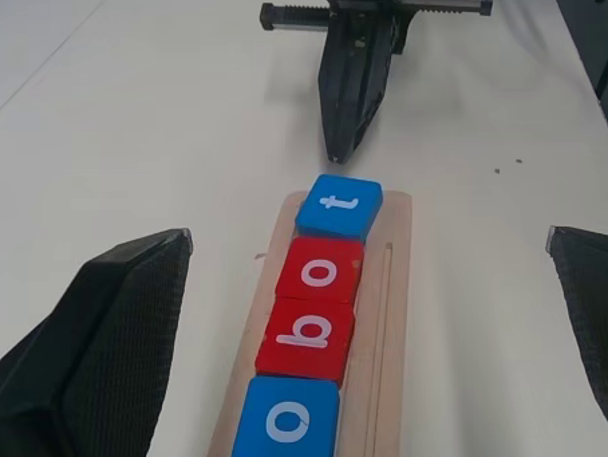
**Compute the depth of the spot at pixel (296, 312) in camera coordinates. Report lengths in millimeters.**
163

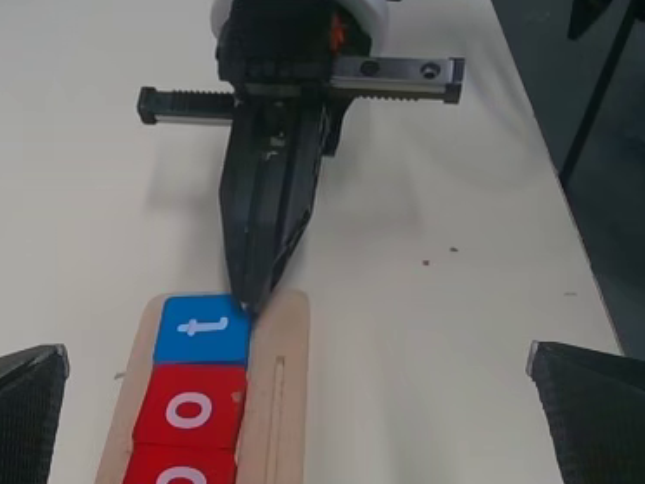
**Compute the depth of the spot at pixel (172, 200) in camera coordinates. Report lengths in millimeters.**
301

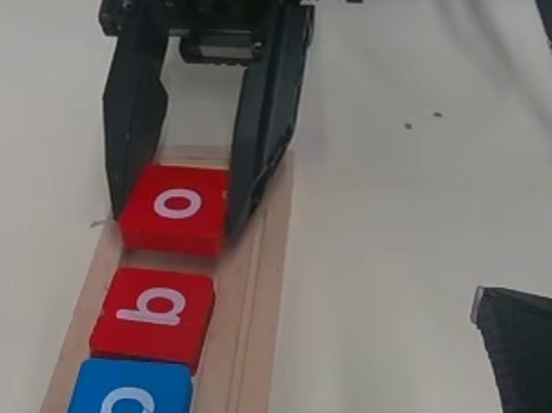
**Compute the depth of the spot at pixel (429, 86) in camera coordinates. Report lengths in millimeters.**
291

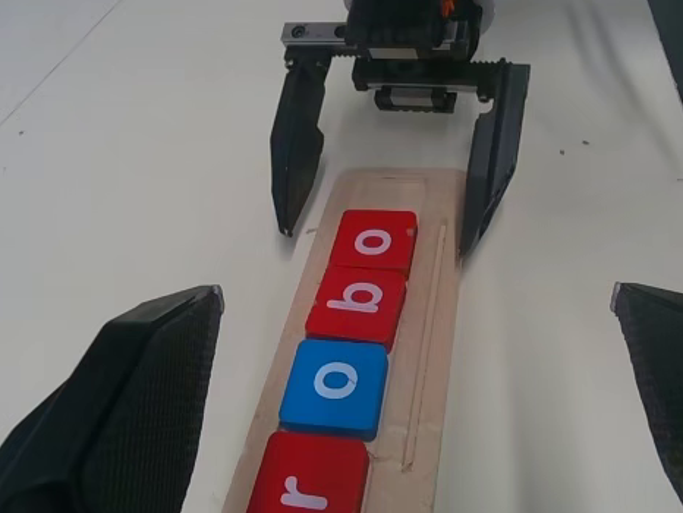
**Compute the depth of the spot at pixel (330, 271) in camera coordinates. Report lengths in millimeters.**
199

